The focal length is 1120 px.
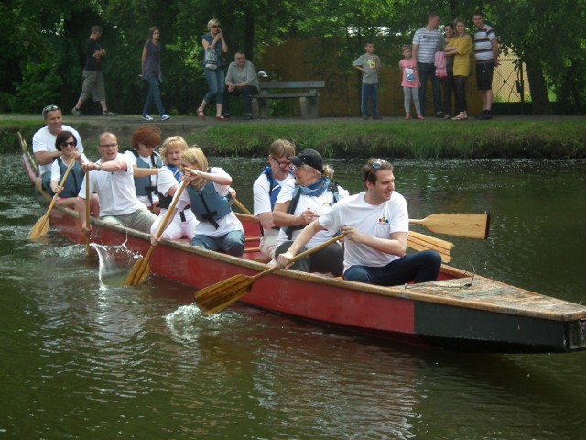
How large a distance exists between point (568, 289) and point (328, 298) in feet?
8.05

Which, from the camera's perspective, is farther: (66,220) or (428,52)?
(428,52)

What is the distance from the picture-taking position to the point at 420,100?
2098cm

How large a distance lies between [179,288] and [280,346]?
6.81 feet

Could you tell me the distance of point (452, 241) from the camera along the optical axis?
1145cm

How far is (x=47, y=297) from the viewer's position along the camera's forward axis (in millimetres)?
9383

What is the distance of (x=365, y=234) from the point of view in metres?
7.72

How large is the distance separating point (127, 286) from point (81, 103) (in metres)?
12.3

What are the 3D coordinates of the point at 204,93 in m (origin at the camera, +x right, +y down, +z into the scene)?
(-1.94, -2.79, 24.64)

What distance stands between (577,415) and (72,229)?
6.90 meters

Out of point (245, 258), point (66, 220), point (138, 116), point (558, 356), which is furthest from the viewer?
point (138, 116)

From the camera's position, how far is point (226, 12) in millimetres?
21125

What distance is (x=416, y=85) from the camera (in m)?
19.3

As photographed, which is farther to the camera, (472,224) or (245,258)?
(245,258)

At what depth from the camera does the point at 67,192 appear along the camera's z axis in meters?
12.4

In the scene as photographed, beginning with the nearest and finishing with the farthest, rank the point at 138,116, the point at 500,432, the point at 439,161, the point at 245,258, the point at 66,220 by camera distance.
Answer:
the point at 500,432 < the point at 245,258 < the point at 66,220 < the point at 439,161 < the point at 138,116

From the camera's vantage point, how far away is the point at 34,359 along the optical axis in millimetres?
7578

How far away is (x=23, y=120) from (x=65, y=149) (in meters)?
9.72

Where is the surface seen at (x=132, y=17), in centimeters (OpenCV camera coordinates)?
(-323, -406, 2255)

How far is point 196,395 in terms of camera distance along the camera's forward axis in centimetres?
686

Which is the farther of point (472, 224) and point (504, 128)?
point (504, 128)

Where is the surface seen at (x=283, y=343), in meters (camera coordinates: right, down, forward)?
(-0.07, 0.88, 7.97)

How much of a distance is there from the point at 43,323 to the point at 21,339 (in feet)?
1.57
